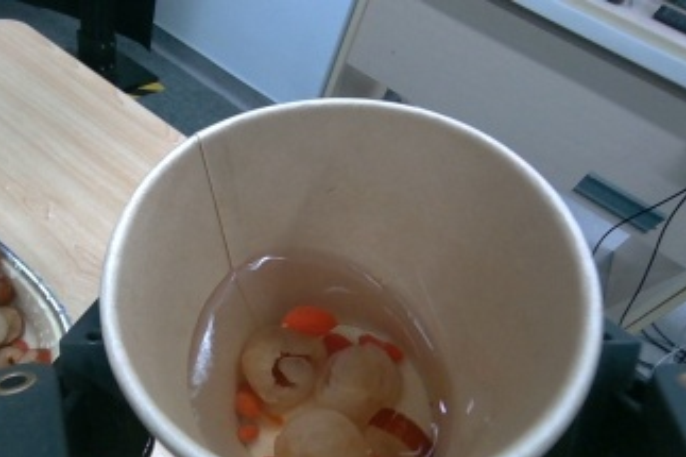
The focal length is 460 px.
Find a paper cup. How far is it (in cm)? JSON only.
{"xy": [364, 181], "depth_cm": 10.8}
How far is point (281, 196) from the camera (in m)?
0.110
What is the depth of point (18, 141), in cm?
43.8
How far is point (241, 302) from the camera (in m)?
0.123
